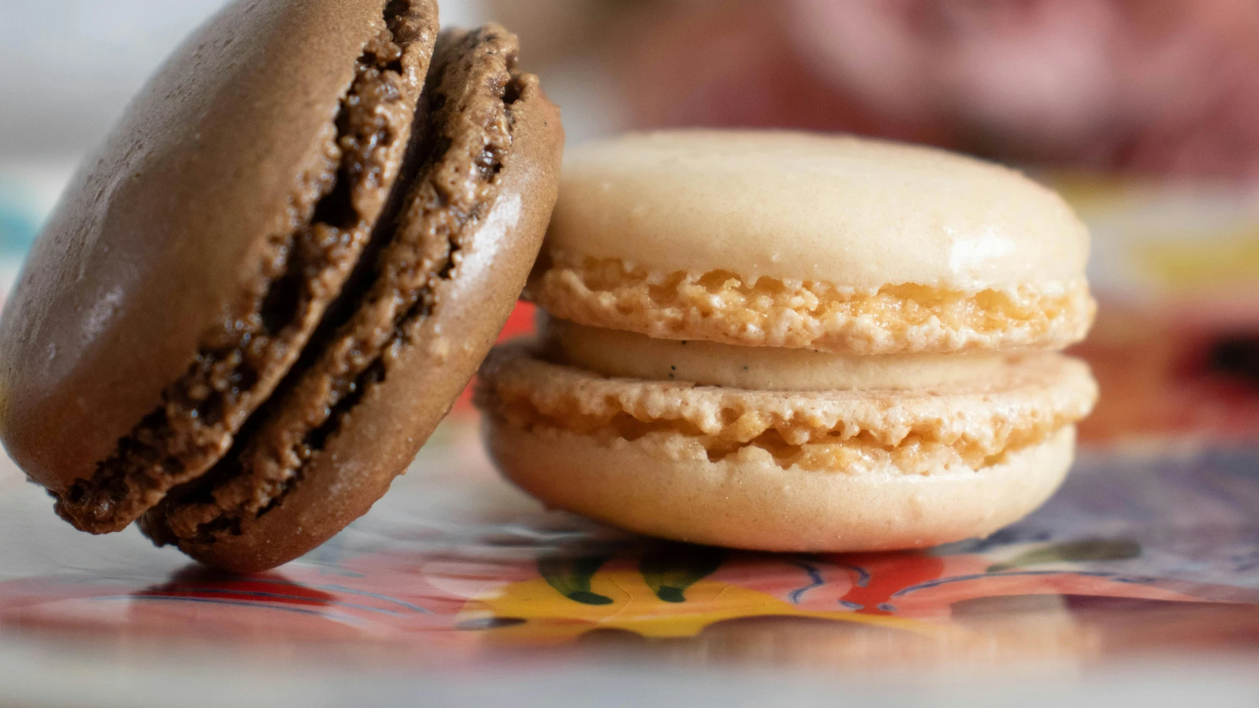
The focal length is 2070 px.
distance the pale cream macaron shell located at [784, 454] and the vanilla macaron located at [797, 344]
0.9 centimeters.
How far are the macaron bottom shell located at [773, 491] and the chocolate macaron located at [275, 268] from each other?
4.1 centimeters.
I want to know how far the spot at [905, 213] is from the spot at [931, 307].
0.7 centimeters.
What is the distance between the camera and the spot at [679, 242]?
15.1 centimeters.
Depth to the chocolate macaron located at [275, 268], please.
13.5 centimeters.
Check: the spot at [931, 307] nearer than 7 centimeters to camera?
No.
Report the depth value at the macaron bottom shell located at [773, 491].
15.0 centimeters.
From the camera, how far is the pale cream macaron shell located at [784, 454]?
15.2 centimeters.
